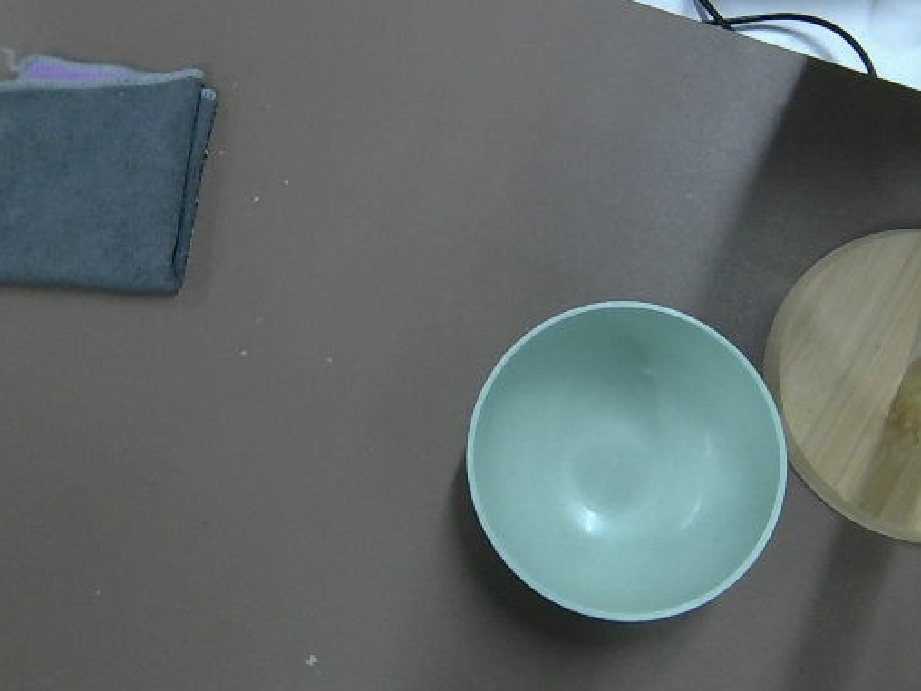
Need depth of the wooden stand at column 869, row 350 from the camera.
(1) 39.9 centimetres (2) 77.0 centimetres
1
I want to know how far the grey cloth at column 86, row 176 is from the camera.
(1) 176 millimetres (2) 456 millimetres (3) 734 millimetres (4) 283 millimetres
2
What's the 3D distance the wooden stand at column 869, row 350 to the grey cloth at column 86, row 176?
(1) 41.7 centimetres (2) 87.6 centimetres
1
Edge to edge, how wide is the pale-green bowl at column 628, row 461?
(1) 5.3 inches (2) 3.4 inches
1
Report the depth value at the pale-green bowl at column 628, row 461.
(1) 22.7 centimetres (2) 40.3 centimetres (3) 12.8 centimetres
2
